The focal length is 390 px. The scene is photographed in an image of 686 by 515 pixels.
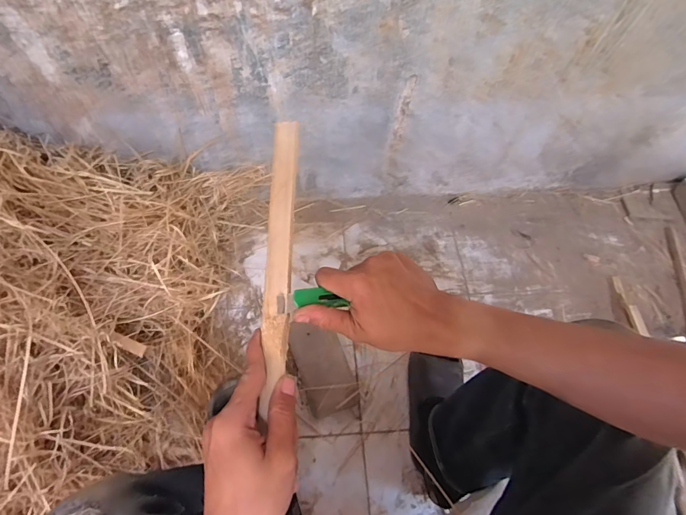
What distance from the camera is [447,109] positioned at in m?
0.838

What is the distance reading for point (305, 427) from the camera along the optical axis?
2.712 feet

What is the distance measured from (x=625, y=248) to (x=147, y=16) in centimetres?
117.5

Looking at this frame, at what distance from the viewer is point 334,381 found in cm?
79.9

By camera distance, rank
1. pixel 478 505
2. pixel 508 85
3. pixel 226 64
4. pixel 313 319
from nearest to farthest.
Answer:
pixel 313 319, pixel 478 505, pixel 226 64, pixel 508 85

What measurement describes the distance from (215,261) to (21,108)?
0.467m

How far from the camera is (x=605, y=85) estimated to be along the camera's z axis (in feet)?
2.673

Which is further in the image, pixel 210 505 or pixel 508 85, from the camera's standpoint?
pixel 508 85

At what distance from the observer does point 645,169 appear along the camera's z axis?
3.379 ft

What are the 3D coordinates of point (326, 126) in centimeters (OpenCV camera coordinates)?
(-3.5, -28.5, 84.8)

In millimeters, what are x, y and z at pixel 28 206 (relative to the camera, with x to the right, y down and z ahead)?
(-567, -91, 692)

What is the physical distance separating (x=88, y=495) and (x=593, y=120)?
3.556 ft

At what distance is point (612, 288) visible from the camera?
0.965m

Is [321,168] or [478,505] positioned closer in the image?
[478,505]

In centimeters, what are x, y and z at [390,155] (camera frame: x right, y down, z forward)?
(11.3, -24.5, 94.5)

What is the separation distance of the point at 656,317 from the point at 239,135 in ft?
3.460

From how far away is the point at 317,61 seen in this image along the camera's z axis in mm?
716

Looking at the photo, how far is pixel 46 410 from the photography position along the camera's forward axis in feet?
1.992

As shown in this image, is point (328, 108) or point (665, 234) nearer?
point (328, 108)

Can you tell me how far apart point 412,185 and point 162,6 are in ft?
2.220

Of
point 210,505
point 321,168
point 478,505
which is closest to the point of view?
point 210,505

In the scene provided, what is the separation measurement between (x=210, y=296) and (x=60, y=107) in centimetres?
46.7

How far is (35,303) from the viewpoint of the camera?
24.85 inches
